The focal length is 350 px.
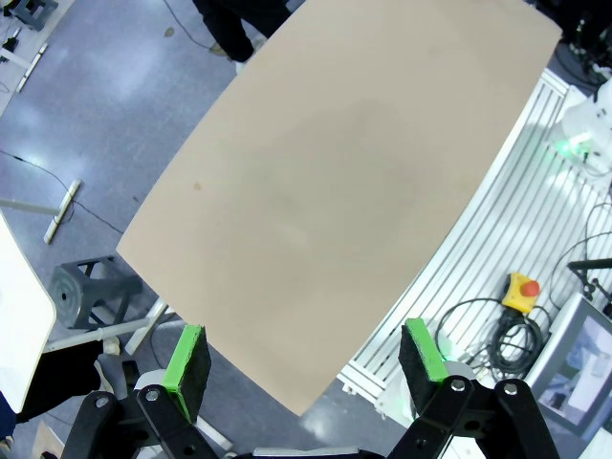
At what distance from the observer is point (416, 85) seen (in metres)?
0.69

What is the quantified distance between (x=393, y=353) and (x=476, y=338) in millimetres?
213

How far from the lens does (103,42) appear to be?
197.8 centimetres

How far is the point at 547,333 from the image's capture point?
72.2cm

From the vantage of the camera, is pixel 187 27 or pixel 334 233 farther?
pixel 187 27

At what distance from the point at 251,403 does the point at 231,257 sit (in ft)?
3.93

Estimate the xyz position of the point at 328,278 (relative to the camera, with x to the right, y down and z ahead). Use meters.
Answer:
(0.047, 0.088, 0.697)

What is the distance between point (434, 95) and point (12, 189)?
2951 millimetres

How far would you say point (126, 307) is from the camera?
5.671ft

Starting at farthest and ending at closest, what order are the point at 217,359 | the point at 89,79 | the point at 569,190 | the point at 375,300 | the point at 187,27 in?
the point at 89,79 → the point at 187,27 → the point at 217,359 → the point at 569,190 → the point at 375,300

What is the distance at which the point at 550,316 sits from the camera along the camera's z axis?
725mm

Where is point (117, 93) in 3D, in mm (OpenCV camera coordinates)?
(-1225, -924, 1898)

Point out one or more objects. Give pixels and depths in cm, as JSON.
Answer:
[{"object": "grey stool", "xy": [92, 292], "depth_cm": 142.0}, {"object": "bare beige tabletop", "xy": [326, 191], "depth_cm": 71.1}, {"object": "red button", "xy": [534, 288], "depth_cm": 65.2}]

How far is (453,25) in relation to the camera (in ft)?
2.26

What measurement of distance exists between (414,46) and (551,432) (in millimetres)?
1040

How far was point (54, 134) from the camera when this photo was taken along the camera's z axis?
6.511ft

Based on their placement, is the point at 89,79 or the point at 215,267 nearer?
the point at 215,267

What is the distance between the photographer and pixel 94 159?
1.89 metres
